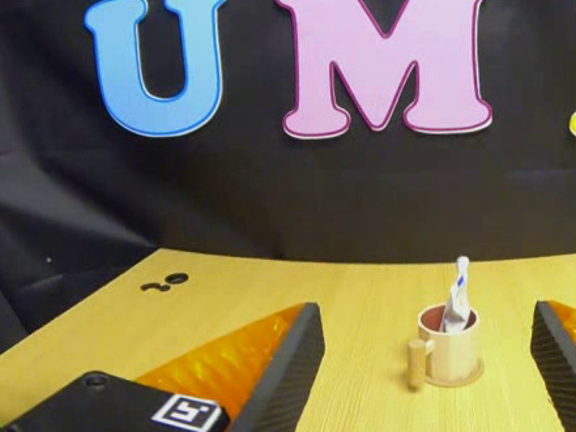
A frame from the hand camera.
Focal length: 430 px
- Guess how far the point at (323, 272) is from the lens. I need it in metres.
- Looks like 0.883 m.
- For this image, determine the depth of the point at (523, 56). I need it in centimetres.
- Somewhere near 56.8 cm.
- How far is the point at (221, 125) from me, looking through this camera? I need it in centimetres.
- 76.4 cm.
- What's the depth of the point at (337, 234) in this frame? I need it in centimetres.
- Around 84.5 cm.
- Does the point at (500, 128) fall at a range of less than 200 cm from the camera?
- yep
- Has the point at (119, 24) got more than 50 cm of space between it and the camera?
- yep
